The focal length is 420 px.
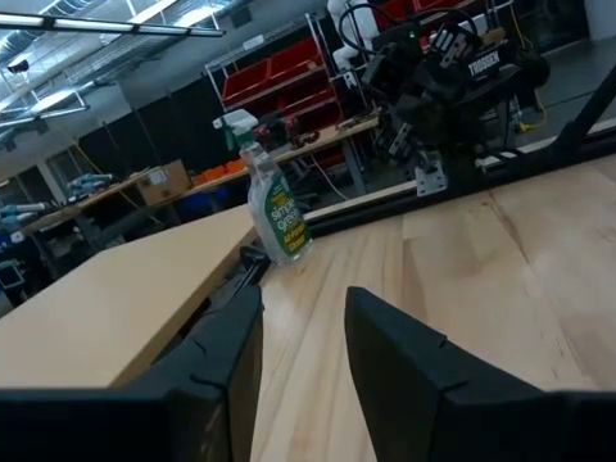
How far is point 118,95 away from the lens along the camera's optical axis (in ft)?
15.505

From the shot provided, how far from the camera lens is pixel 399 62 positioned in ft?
1.913

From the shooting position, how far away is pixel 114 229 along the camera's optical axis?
342.2cm

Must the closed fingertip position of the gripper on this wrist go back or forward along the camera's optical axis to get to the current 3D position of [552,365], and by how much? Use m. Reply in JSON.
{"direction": "forward", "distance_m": 0.222}

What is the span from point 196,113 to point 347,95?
5.170 feet

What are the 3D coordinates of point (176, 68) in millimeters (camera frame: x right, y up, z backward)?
(-1530, 1884, -4721)

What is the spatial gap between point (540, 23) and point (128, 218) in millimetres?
4567

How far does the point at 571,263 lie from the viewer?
44.1 cm

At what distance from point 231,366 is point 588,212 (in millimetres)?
573

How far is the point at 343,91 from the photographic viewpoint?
11.684ft

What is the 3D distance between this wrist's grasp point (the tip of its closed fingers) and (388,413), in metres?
0.035

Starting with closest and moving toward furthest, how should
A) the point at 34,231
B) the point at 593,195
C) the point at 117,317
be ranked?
the point at 593,195 → the point at 117,317 → the point at 34,231

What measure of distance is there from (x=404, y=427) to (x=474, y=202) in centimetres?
65.3

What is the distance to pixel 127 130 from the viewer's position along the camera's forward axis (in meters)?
4.348

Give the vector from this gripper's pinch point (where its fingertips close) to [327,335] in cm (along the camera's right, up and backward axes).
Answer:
(2.0, -10.0, -37.1)

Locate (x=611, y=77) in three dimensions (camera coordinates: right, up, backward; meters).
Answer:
(0.457, 0.232, -0.662)

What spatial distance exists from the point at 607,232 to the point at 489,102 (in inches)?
11.44

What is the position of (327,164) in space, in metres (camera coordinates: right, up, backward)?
(0.158, 0.550, -3.495)

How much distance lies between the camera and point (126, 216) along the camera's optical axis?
3576 millimetres

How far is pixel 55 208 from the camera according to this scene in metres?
3.261

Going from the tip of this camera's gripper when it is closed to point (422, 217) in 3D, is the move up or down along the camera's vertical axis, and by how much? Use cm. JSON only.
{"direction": "up", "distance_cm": 4.2}

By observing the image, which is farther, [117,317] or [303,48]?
[303,48]

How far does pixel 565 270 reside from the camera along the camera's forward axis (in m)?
0.433

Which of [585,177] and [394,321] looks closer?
[394,321]

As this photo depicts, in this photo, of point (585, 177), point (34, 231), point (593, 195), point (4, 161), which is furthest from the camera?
point (4, 161)

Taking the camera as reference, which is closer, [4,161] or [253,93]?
[253,93]

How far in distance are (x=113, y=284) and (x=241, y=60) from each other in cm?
377.6
